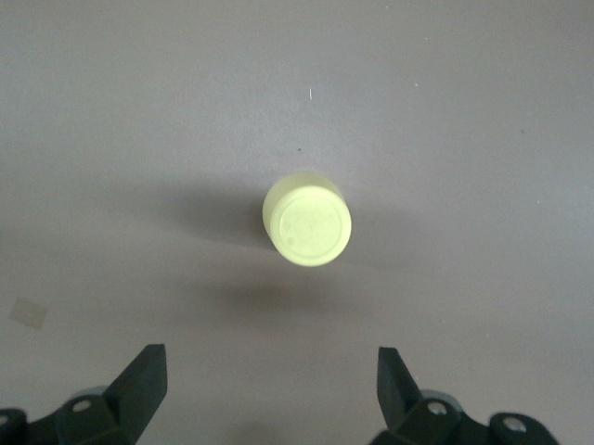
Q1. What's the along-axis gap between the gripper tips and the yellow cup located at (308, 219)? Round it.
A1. 9 centimeters

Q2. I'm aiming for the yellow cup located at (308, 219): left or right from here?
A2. right

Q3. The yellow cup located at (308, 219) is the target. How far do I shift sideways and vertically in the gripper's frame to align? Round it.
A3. right by 2 centimeters and up by 5 centimeters

